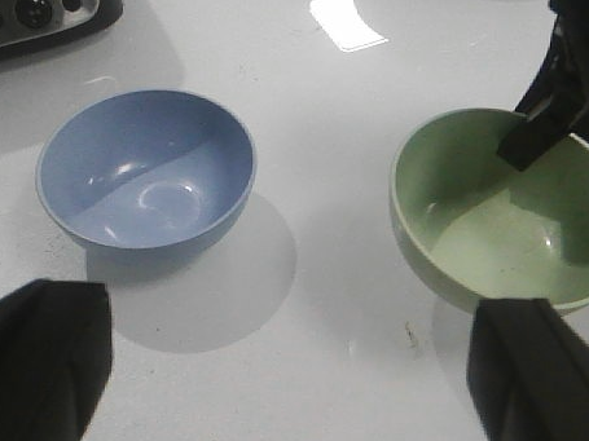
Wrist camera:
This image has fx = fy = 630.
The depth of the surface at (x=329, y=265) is 425mm.
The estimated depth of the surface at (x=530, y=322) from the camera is 99mm.
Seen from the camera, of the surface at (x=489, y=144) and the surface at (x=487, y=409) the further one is the surface at (x=489, y=144).
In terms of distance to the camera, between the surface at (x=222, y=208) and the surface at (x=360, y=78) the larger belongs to the surface at (x=360, y=78).
